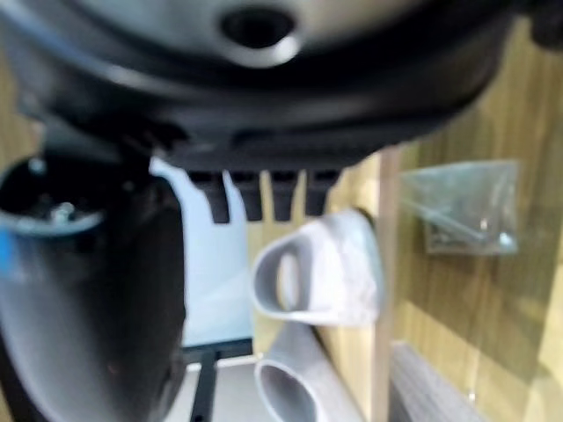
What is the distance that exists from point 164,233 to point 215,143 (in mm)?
32

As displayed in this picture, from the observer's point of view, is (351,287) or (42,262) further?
(351,287)

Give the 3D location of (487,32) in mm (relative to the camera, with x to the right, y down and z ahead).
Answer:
(35, -31, 44)

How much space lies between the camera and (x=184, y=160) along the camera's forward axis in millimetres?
73

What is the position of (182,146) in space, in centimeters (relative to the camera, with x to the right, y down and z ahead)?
(-2.5, -1.8, 6.6)

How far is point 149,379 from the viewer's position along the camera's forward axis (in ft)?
0.276

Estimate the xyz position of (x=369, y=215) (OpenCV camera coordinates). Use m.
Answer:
(0.061, -0.001, 0.185)

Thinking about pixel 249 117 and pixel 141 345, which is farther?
pixel 141 345

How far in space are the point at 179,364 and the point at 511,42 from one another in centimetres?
32.2

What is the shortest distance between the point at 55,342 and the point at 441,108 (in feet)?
0.343

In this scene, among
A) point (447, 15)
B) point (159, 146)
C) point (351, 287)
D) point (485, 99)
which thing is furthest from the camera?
point (485, 99)

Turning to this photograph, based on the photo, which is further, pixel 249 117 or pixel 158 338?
pixel 158 338

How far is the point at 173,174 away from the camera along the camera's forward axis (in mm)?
399

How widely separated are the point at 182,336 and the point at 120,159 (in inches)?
2.71

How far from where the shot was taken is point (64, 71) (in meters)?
0.046

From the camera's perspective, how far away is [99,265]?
0.061 metres

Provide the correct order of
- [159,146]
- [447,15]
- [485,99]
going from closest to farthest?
[447,15], [159,146], [485,99]

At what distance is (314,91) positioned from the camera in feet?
0.162

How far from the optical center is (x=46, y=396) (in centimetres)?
7.1

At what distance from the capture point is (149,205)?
2.78 inches

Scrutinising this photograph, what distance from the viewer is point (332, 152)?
72mm

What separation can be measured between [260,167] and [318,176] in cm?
3.5
